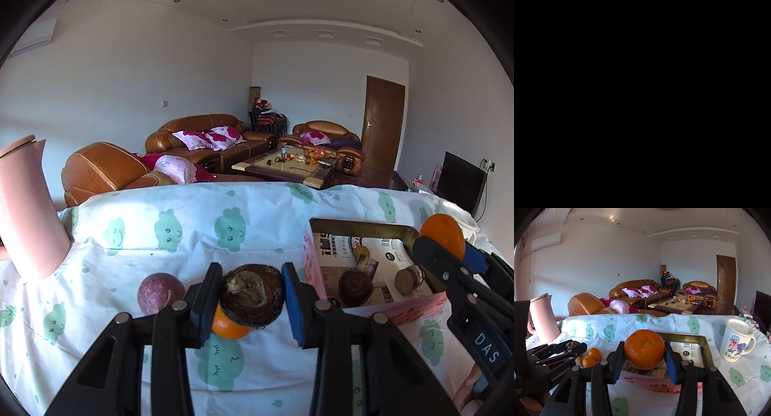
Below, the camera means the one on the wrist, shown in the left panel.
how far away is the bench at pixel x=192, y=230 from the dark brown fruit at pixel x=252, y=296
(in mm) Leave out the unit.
195
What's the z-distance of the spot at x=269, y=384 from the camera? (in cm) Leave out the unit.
11.9
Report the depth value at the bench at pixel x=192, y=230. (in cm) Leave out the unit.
27.2
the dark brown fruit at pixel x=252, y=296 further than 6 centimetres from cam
Yes.
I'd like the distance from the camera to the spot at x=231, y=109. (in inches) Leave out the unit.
139.8
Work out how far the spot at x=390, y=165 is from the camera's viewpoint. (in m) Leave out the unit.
3.444
